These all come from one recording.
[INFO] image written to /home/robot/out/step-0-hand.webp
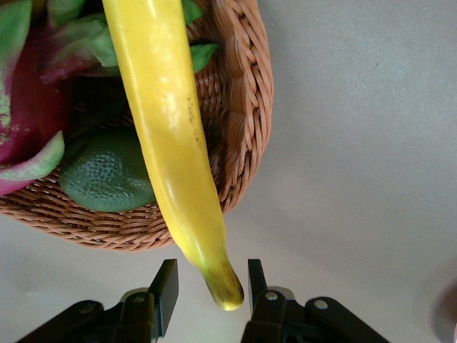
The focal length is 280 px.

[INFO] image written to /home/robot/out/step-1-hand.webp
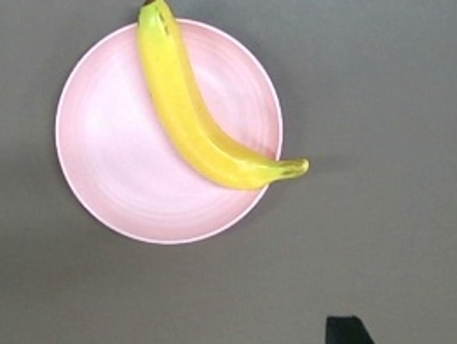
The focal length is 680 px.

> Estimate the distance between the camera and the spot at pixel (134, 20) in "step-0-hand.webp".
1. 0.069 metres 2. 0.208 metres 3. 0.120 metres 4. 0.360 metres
3
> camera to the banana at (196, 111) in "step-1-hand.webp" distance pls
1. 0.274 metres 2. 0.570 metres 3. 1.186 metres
2
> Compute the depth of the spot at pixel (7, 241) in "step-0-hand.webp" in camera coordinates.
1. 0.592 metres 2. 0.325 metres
2
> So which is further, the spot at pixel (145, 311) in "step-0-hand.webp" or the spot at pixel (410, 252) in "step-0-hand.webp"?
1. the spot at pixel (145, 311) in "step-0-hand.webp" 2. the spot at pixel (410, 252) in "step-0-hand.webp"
2
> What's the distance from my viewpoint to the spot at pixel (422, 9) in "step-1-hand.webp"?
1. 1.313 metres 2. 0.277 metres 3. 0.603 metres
3
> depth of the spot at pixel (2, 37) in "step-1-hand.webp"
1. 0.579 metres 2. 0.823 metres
1
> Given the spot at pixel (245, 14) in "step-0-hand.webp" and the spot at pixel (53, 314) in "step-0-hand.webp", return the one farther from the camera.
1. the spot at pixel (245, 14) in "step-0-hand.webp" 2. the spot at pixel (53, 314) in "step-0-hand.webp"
2
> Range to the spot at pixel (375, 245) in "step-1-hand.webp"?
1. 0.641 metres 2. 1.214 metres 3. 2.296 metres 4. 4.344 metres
1
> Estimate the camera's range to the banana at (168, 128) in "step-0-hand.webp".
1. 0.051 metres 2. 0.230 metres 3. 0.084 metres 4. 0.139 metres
4
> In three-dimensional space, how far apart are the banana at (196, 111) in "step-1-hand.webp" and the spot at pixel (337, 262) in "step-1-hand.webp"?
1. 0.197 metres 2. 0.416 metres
1
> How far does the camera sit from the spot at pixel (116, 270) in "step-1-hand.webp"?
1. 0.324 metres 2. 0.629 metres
2
